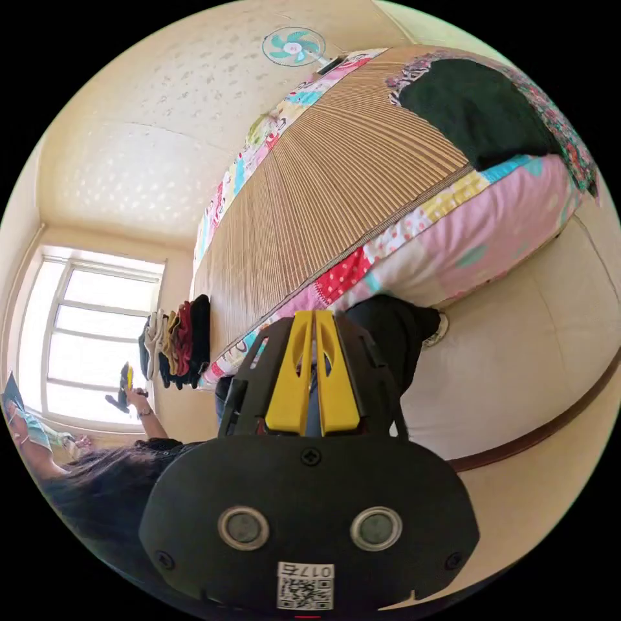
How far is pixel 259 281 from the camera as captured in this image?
1.879 feet

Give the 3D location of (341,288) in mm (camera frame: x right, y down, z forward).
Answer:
(66, -62, 374)

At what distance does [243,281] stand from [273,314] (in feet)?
0.866

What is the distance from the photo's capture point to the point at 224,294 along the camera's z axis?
81.4 centimetres

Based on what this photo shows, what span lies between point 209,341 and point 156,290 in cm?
178.7

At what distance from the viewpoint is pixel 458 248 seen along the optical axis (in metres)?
0.247

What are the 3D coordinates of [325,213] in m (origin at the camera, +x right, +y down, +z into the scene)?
(0.037, -0.253, 0.400)

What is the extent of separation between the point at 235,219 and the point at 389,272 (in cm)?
90.2

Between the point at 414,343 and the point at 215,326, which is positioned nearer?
the point at 414,343

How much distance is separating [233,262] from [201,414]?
6.229 feet

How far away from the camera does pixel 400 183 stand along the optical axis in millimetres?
271

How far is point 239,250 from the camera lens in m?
0.745

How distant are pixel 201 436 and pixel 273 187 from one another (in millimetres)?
2415

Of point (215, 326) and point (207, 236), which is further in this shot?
point (207, 236)

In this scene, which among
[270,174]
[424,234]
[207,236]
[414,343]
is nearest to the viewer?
[424,234]

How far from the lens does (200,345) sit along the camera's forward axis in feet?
2.828

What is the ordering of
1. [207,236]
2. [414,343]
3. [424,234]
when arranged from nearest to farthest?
[424,234] < [414,343] < [207,236]

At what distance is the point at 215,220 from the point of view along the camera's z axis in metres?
1.232

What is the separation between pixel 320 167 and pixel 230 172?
4.657 ft

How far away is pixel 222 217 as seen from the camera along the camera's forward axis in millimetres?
1065

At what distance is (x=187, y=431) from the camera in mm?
1527

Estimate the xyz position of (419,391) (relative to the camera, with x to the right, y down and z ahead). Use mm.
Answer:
(531, 359, 750)
